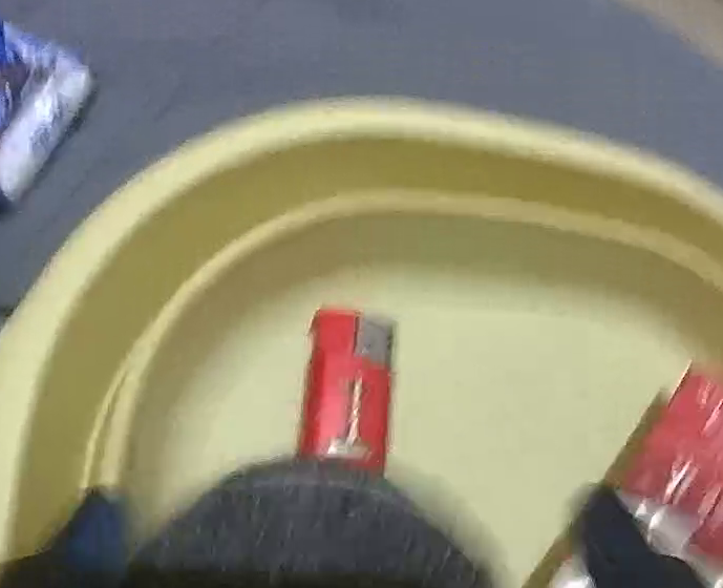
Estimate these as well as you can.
What's the 3D distance the spot at pixel 552,162 to the spot at pixel 331,4? Roughly is fine. Tell me briefly.
Just about 5 inches.
Any red lighter in view?
yes
